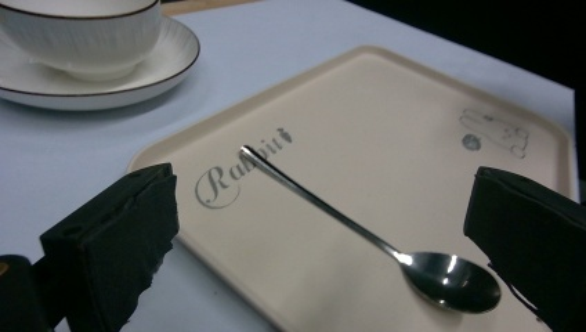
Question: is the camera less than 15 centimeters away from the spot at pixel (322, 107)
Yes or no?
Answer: No

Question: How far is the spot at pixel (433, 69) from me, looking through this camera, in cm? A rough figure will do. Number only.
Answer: 39

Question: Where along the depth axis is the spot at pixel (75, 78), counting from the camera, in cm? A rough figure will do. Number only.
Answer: 25

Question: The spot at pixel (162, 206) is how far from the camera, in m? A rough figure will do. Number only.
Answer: 0.08

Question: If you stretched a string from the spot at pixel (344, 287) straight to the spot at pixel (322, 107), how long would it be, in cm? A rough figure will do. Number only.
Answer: 18

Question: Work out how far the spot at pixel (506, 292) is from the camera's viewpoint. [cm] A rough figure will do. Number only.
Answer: 18

